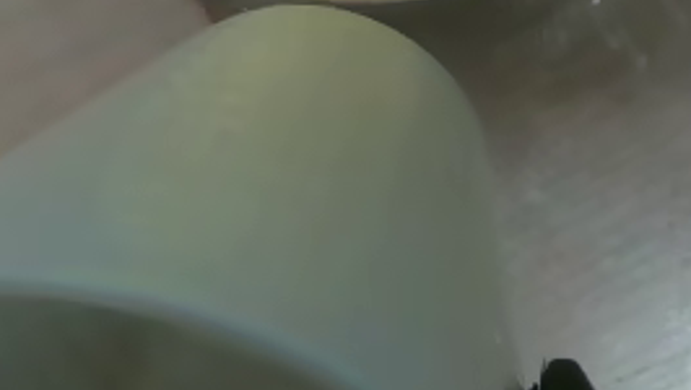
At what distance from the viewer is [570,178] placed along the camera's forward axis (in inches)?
7.44

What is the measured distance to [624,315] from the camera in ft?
0.620

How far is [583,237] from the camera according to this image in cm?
19.0

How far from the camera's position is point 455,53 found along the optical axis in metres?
0.195

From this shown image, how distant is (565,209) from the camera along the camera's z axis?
190mm

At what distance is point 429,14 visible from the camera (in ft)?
0.643

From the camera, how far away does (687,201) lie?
0.180m

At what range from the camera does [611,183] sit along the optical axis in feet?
0.609

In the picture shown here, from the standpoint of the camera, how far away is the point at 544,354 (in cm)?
19.7
